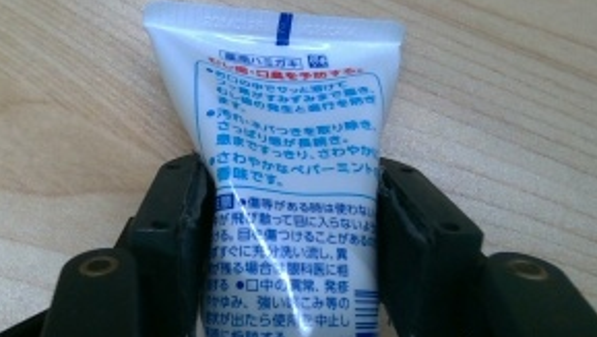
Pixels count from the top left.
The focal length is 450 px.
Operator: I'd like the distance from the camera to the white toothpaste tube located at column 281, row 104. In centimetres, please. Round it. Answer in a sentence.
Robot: As far as I can tell, the white toothpaste tube located at column 281, row 104 is 8cm from the camera.
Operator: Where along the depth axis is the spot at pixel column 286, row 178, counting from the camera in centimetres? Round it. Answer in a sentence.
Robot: In camera coordinates, the spot at pixel column 286, row 178 has a depth of 8cm.
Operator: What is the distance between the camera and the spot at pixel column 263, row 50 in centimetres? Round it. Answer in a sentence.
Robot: The spot at pixel column 263, row 50 appears at a camera distance of 9cm.
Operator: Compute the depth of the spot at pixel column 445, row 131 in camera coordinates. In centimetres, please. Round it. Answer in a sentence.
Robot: The camera is separated from the spot at pixel column 445, row 131 by 12cm.
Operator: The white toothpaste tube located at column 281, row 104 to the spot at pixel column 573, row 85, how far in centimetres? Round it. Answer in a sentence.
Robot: The vector from the white toothpaste tube located at column 281, row 104 to the spot at pixel column 573, row 85 has a length of 9cm.
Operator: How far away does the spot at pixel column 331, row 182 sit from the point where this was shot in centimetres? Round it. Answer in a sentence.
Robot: From where the picture was taken, the spot at pixel column 331, row 182 is about 8cm away.
